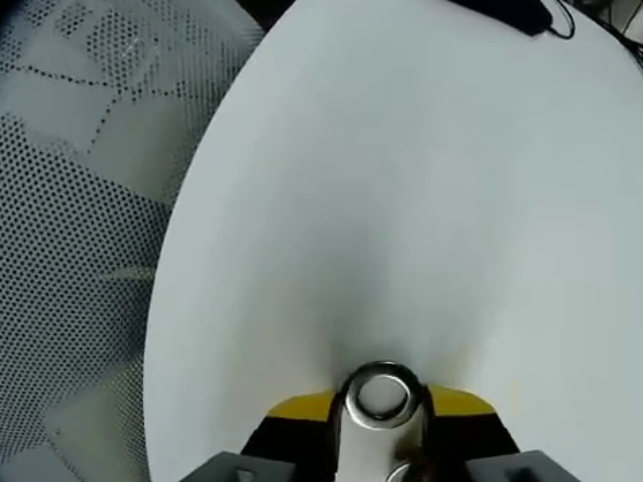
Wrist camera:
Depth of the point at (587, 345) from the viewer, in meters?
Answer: 0.101 meters
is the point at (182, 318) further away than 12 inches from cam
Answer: no
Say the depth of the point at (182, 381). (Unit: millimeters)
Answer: 132 millimeters
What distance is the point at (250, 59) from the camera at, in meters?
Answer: 0.152 meters
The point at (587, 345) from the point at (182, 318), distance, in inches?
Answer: 9.0 inches
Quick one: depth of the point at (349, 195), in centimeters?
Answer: 13.0 centimeters
